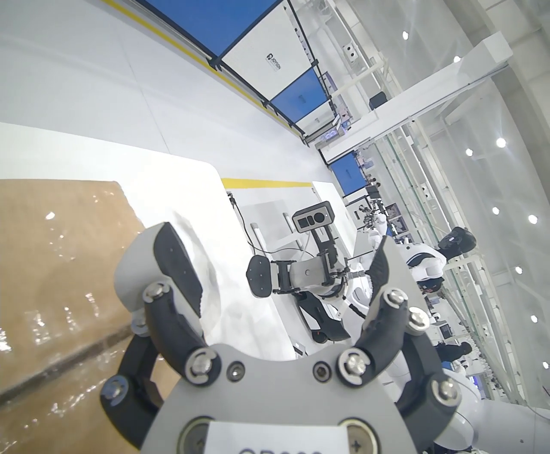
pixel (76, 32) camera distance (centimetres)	100.9
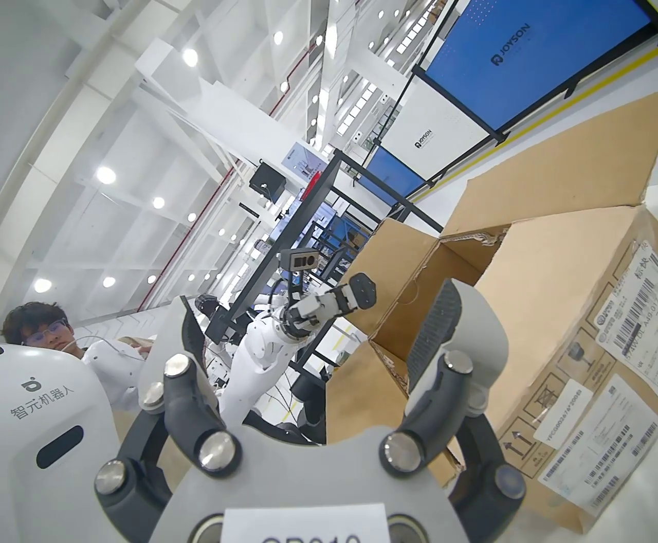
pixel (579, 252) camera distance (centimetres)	18.7
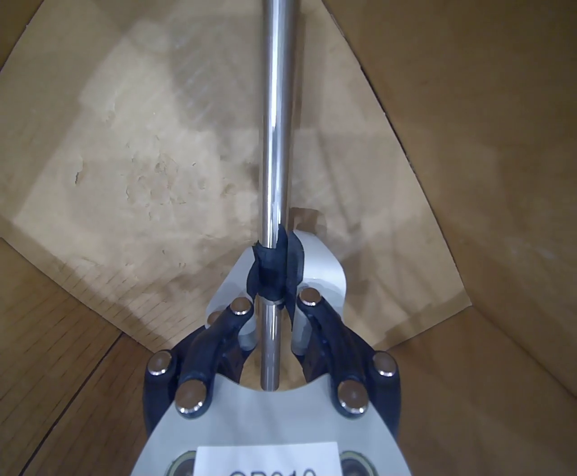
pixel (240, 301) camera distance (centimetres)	8.2
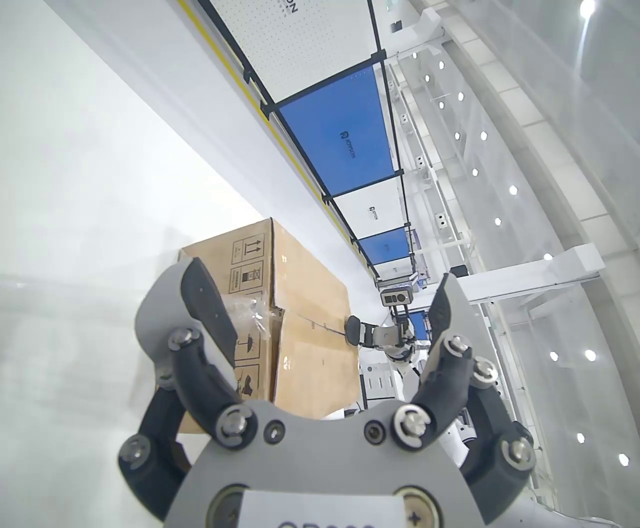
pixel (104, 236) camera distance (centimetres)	26.3
